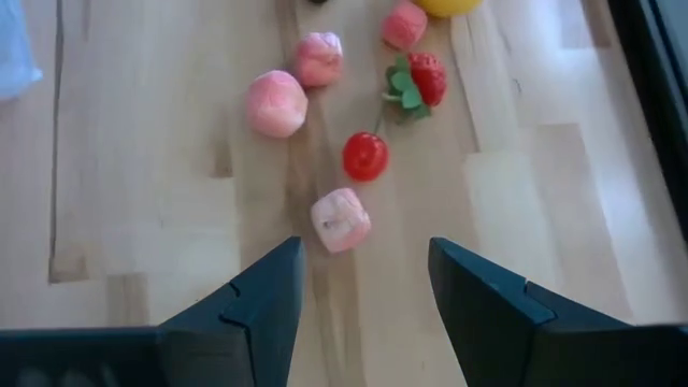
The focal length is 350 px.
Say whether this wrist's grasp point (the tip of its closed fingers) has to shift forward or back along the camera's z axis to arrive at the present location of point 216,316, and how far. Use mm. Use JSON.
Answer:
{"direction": "back", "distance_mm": 49}

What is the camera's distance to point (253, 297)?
0.067 m

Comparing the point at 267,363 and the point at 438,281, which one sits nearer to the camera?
the point at 267,363

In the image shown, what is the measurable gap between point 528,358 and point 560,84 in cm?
22.8

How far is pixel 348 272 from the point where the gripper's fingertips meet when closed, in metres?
0.080

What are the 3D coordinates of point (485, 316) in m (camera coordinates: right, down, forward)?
(0.031, 0.027, 0.075)

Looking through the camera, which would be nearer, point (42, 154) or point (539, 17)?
point (42, 154)

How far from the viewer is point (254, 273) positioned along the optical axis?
3.09 inches

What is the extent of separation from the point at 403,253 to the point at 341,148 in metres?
0.067

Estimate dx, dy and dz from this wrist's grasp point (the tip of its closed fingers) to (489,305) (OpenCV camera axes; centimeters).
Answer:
(2.1, 0.6, -3.5)

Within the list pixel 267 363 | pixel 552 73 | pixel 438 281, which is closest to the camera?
pixel 267 363

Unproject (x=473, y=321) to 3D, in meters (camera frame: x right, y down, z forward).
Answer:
(0.030, 0.030, 0.081)

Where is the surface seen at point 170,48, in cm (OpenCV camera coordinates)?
(-9.7, -8.1, 19.7)

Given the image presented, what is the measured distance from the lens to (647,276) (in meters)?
0.211

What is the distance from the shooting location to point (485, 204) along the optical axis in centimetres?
20.5

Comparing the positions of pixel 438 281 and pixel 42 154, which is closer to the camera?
pixel 438 281

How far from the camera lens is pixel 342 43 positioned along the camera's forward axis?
0.701 ft

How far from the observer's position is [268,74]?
17.6cm

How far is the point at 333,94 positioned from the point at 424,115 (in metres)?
0.054

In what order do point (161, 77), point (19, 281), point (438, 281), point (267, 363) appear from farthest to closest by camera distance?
1. point (161, 77)
2. point (19, 281)
3. point (438, 281)
4. point (267, 363)

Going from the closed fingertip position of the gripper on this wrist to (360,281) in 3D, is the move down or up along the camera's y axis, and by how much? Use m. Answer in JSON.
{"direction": "down", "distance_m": 0.028}

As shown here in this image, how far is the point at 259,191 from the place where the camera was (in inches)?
7.35

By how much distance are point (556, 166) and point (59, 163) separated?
0.279 m

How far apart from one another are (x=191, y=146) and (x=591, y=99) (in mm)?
255

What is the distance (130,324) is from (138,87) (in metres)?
0.122

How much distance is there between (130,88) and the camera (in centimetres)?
18.8

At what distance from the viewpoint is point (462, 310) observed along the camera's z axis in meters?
0.086
